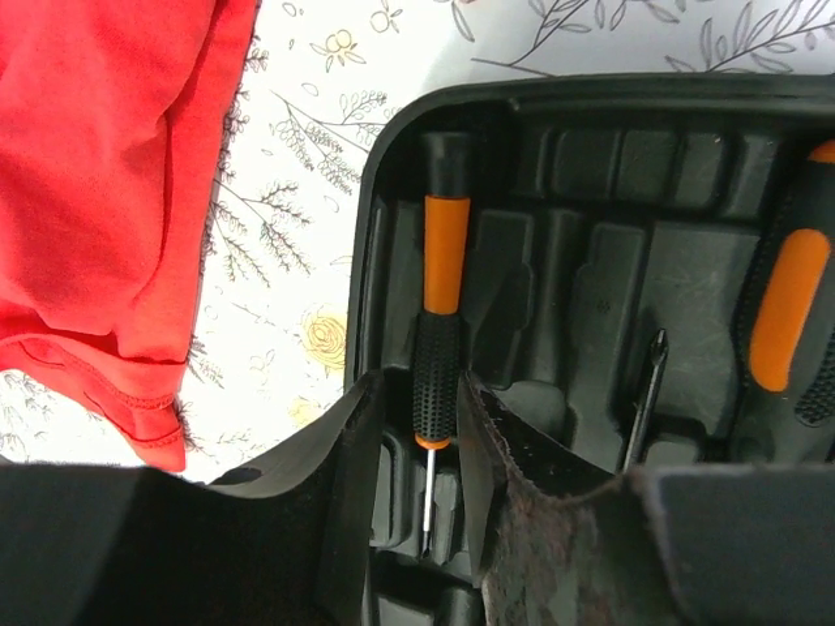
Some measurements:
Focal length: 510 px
Input: need to line the fingers up with the red cloth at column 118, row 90, which way, left or right? Answer in a sentence.
Output: I'd say left.
Input: From the wrist camera view, how far is the screwdriver at column 445, row 202 from the fingertips, in cm? Roughly is fine. Tell me briefly.
Output: Roughly 5cm.
Input: Measured only along the gripper's pointing direction, how far away from the fingertips is the red cloth, in cm? Roughly is fine. Tell me briefly.
Output: Around 6cm to go.
